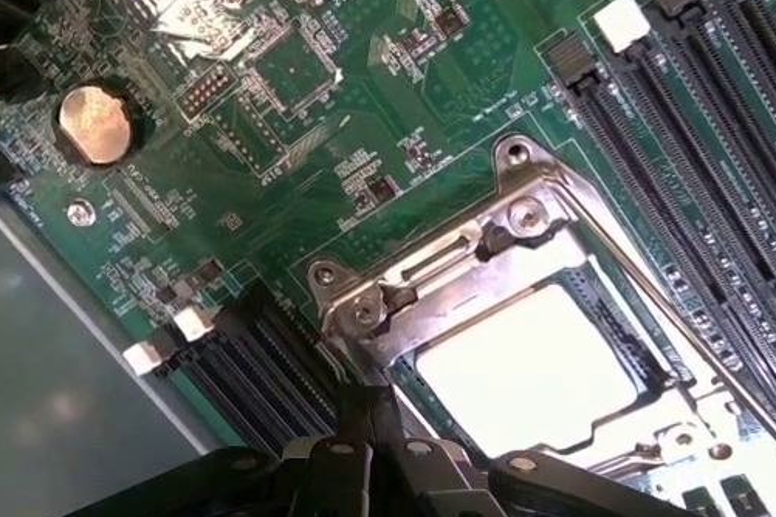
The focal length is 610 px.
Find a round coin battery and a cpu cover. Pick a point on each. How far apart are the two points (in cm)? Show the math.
Round coin battery: pixel (99, 119), depth ~ 15.1 cm
Cpu cover: pixel (487, 243), depth ~ 14.2 cm
Gap across the image ~ 9.8 cm
Depth gap = 15.1 - 14.2 = 0.9 cm
Total distance = sqrt(gap across the image**2 + depth gap**2) = sqrt(9.8**2 + 0.9**2) = 9.8 cm
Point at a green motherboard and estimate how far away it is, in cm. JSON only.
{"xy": [285, 85], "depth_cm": 14.3}
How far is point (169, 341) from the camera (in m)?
0.155
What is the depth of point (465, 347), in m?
0.149
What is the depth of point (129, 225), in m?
0.167
